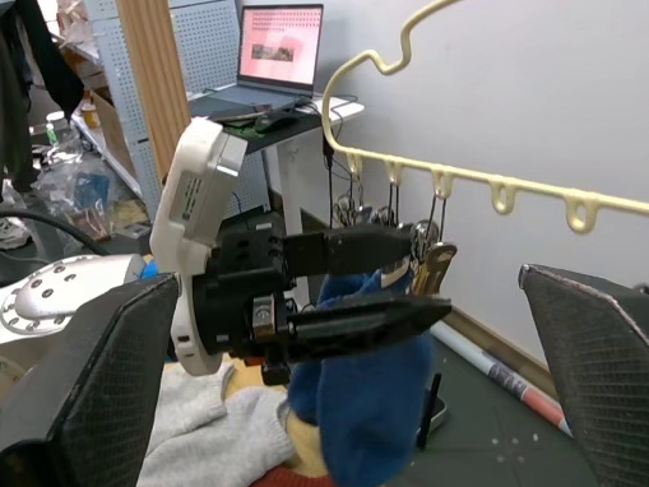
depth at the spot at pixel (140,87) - 429 mm
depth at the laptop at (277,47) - 1350 mm
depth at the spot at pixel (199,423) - 411 mm
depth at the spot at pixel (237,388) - 456 mm
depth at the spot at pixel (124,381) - 76 mm
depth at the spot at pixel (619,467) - 76 mm
